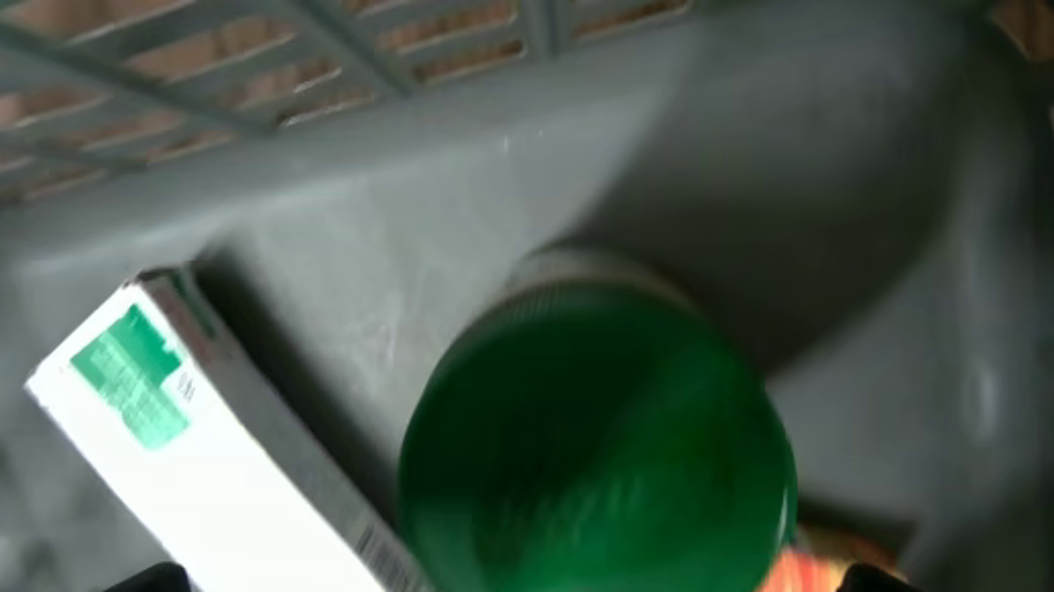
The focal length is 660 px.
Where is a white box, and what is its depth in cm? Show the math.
Location: (149, 387)
Edge pixels: (168, 549), (309, 429)
Size in pixels = √((309 - 168)² + (549 - 429)²) = 185 px
Physical size ≈ 5.2 cm
Distance from the camera = focal length · physical size / size in pixels = 660 · 5.2 / 185 = 18.6 cm
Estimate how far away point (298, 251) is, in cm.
18.7
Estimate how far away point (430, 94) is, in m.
0.17
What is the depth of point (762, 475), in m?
0.10
